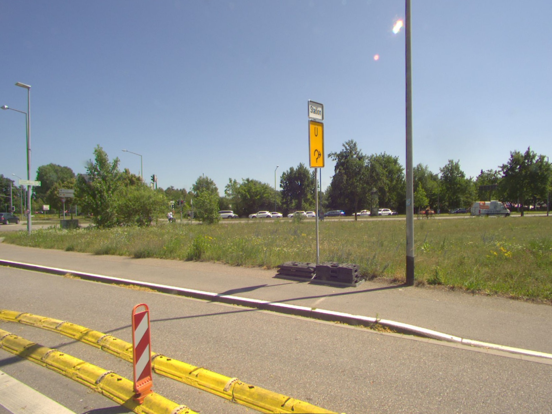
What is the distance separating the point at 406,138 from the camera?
6.28 meters

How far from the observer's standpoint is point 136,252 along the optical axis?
11.0m

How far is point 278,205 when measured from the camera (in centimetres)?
7611

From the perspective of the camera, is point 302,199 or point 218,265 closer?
point 218,265

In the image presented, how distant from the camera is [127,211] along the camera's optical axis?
26683mm

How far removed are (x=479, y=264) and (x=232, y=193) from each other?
65408 millimetres

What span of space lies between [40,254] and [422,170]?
256ft

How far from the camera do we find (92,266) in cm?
947

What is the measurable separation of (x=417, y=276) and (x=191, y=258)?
20.8 ft

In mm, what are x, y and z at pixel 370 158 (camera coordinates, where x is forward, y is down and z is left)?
(45221, -6288, -12852)

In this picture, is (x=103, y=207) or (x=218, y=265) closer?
(x=218, y=265)

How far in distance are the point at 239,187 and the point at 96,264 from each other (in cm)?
6165

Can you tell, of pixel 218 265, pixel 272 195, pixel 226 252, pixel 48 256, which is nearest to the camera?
pixel 218 265

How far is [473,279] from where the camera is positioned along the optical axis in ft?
20.5

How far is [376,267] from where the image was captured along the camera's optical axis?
7.05m

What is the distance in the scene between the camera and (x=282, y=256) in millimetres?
9099

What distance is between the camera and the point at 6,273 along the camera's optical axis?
9.51 metres

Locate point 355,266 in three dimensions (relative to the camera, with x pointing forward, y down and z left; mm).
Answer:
(6586, 1133, -1573)

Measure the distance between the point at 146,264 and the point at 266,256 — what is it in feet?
11.6

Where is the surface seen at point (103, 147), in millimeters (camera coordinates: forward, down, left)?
(24826, -4046, 12145)

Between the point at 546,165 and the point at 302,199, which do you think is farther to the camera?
the point at 302,199

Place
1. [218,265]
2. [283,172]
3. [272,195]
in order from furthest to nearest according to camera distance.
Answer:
[272,195] > [283,172] > [218,265]

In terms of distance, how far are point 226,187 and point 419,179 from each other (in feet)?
143
